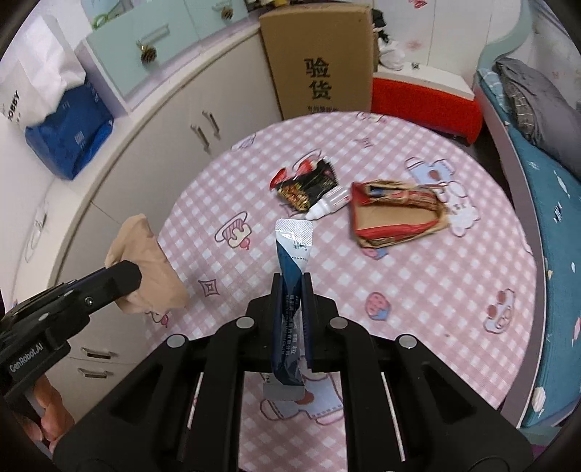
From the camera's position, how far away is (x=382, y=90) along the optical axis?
1.079m

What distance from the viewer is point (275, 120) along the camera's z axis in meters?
1.085

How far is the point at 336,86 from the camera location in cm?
85.6

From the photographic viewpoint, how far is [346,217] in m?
0.269

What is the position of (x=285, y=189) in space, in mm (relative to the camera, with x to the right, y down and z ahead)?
(-9, -42, 275)

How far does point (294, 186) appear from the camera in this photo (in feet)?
0.915

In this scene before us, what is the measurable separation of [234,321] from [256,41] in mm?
1029

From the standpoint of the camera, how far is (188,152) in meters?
0.595

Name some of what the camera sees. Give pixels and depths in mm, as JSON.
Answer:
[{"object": "cardboard box", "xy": [320, 58], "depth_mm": 742}, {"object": "black-red wrapper", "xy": [309, 182], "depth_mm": 286}, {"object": "checked tablecloth", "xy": [418, 272], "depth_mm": 221}, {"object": "dark blue sachet", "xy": [293, 251], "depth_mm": 128}]

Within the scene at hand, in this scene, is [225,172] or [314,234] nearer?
[314,234]

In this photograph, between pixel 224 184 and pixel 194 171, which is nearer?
pixel 224 184

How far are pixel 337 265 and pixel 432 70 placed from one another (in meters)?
1.572

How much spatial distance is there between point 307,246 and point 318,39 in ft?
2.984

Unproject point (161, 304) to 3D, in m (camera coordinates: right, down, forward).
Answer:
(-0.080, 0.049, 0.113)

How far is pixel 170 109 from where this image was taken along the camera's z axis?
1.562 feet

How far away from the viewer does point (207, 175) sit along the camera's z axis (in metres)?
0.347

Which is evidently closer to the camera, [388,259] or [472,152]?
[388,259]

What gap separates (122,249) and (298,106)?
1097mm
